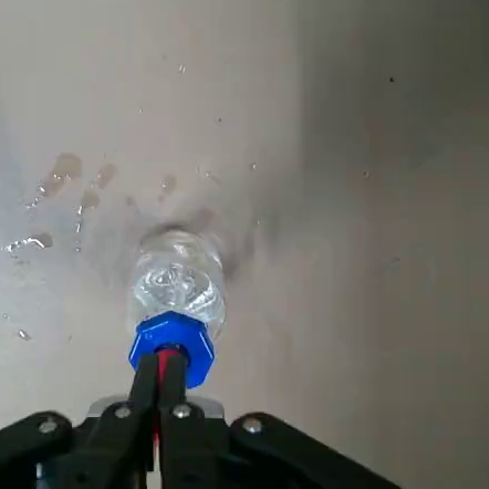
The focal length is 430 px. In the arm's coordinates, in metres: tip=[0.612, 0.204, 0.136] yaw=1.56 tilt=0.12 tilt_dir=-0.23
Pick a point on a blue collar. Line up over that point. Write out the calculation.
Blue collar: at (172, 340)
Where the gripper would land: (169, 346)
Offset right in the image ≈ 0.002 m
Offset up in the image ≈ 0.003 m
Image right, in the arm's axes = (cos(yaw), sin(yaw)) = (cos(1.56), sin(1.56)) = (0.011, 1.000)
Image up, in the arm's axes = (-sin(yaw), cos(yaw)) = (-1.000, 0.011)
Move = offset right * image right + offset up * image up = 0.002 * (0.011, 1.000) + 0.003 * (-1.000, 0.011) = (-0.003, 0.002) m
New position = tip + move = (0.612, 0.204) + (-0.003, 0.002) = (0.609, 0.206) m
Distance to move = sqrt((-0.003)^2 + 0.002^2) = 0.004 m
Lined up already (within 0.02 m)? 0.004 < 0.02, so yes
